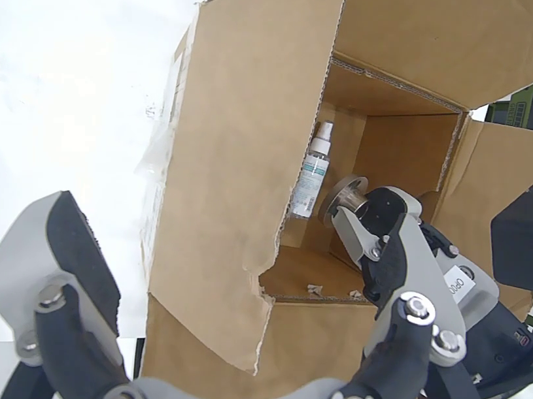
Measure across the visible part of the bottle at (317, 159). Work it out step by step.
Real size ≈ 14.0 cm
Endpoints: (298, 217), (330, 121)
Size in the image = √((330 - 298)² + (217 - 121)²) = 101 px
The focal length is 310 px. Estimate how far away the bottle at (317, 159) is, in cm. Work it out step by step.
Depth = focal length · real size / size in the image = 310 · 14.0 / 101 = 43.0 cm
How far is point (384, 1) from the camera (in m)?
0.218
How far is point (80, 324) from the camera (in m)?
0.077
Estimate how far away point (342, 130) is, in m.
0.476
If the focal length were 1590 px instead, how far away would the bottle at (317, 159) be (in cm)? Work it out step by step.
Depth = focal length · real size / size in the image = 1590 · 14.0 / 101 = 220.4 cm
